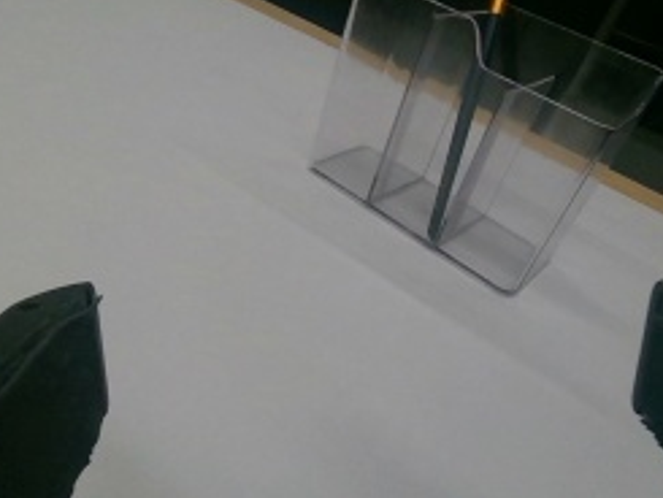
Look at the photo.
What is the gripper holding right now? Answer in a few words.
Nothing, it's empty
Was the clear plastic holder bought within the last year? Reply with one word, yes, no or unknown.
Unknown
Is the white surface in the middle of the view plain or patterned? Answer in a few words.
Plain, with no pattern
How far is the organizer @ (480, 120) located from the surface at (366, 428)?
The distance is about 13.7 cm.
